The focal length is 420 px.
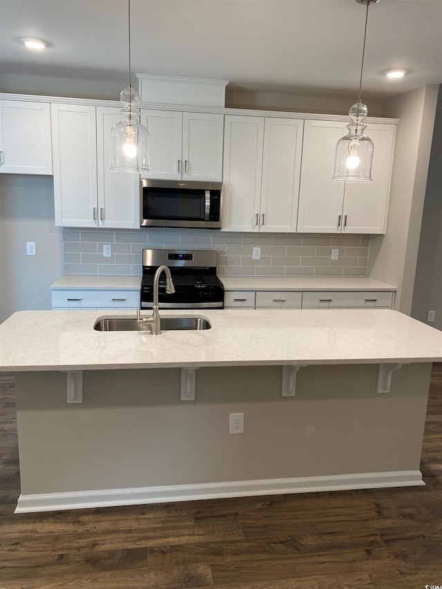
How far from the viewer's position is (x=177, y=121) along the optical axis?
3533 millimetres

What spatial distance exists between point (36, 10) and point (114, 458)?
8.12 feet

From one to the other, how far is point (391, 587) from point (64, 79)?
4167mm

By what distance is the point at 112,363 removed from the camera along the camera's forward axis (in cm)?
174

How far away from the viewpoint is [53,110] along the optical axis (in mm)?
3418

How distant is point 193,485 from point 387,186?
3.16m

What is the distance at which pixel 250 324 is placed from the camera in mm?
2369

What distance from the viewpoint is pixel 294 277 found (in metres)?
4.26

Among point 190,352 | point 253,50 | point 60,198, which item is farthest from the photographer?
point 60,198

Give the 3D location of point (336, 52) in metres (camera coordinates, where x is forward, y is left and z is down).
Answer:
(2.83, -0.78, -1.63)

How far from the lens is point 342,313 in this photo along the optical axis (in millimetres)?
2721

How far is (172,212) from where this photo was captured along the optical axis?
365 cm

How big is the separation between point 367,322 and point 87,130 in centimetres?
268

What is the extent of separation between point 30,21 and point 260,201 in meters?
2.11

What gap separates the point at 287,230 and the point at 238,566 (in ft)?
9.15

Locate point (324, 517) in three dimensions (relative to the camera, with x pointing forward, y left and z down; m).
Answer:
(2.11, -0.52, 1.12)

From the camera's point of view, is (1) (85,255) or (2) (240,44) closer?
(2) (240,44)

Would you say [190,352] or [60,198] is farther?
[60,198]

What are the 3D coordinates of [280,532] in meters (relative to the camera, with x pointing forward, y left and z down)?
(1.99, -0.28, 1.13)

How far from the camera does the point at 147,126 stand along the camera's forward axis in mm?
3494

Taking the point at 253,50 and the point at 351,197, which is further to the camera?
the point at 351,197

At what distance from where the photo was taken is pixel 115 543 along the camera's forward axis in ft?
6.21

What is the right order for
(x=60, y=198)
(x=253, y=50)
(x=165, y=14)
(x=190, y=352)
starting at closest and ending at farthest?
(x=190, y=352) → (x=165, y=14) → (x=253, y=50) → (x=60, y=198)
